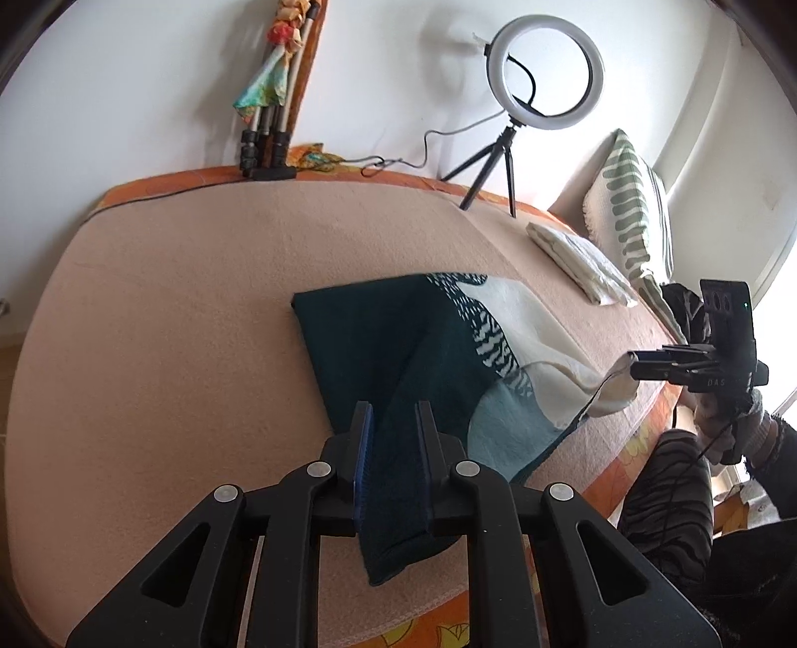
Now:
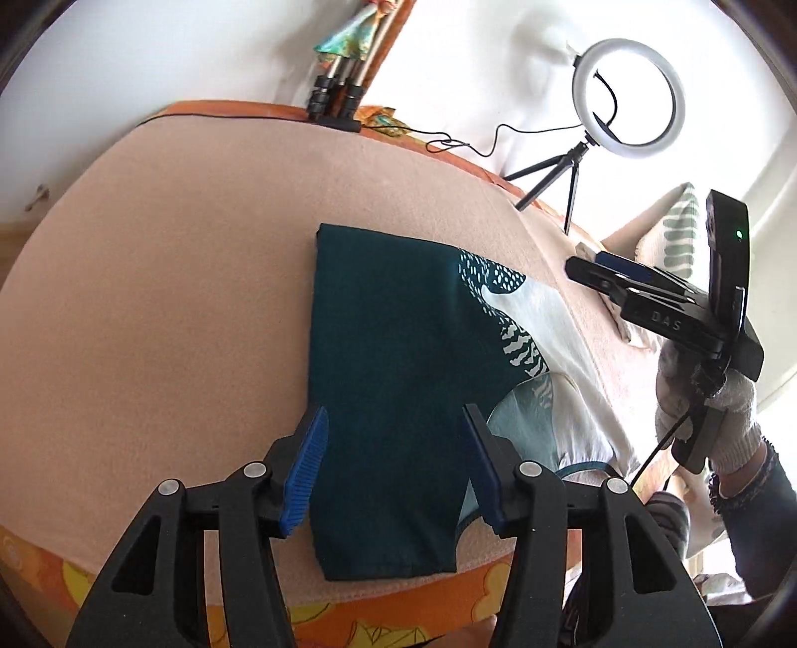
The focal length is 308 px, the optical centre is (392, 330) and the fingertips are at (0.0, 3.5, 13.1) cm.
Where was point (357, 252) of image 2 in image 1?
[334, 311]
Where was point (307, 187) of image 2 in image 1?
[266, 253]
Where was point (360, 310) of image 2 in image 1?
[354, 367]
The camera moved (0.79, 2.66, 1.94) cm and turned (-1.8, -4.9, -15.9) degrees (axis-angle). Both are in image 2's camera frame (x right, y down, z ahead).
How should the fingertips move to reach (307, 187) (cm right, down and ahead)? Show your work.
Same point in image 1: (266, 253)
Lens distortion: too large to triangulate
Estimated depth: about 26.7 cm
Right of the camera: about -8.2 cm
Down from the camera: about -13.9 cm
From the fingertips = (right, down, depth) - fingertips = (-8.2, -13.9, 26.7) - (0.0, 3.5, 13.1) = (-8.2, -17.4, 13.6) cm
Between the fingers? no
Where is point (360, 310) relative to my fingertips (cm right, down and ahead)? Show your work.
Same point in image 1: (354, 367)
Lens distortion: small
Without the rotation = (354, 367) rotated by (1.8, 4.9, 15.9) degrees = (373, 349)
Shift in y = 349 - 310 = 39 px
Pixels from centre = 349 - 330 = 19 px
Depth = (focal length * move down - pixels from centre * move ahead) / shift = (308 * 2.66 - 19 * 1.94) / 39 = (819.28 - 36.86) / 39 = 782.42 / 39 = 20.1 cm
Right of the camera = (x - centre x) * depth / focal length = (360 - 392) * 20.1 / 308 = -2.1 cm
Down from the camera = (y - centre y) * depth / focal length = (310 - 330) * 20.1 / 308 = -1.3 cm
From the fingertips = (right, down, depth) - fingertips = (-2.1, -1.3, 20.1) - (0.0, 3.5, 13.1) = (-2.1, -4.8, 7.0) cm
Between the fingers? no
